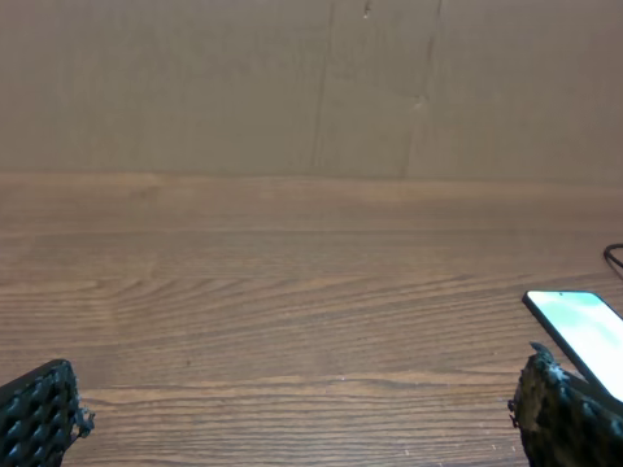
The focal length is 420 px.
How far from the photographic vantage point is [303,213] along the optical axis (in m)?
0.532

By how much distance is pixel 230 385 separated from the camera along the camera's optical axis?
0.962ft

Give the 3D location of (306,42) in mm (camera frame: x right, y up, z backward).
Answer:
(-6, 249, -549)

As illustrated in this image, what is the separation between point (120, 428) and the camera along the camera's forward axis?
25.5cm

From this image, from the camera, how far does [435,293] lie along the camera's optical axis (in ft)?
1.364

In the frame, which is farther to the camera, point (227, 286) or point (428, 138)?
point (428, 138)

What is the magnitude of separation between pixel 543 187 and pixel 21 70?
0.769 meters

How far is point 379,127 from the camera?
2.045 feet

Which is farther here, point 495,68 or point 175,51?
point 495,68

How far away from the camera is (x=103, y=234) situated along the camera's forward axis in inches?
17.27

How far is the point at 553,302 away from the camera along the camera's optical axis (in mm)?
412

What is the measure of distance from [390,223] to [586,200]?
14.02 inches

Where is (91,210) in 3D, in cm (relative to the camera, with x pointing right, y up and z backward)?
(-25.9, 2.7, -47.9)

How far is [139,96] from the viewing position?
0.539 metres

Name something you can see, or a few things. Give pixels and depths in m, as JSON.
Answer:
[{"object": "brown cardboard wall", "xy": [284, 78], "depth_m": 0.565}]

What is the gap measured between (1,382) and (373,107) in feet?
1.737

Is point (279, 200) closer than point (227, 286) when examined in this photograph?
No

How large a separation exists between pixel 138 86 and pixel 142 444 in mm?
445
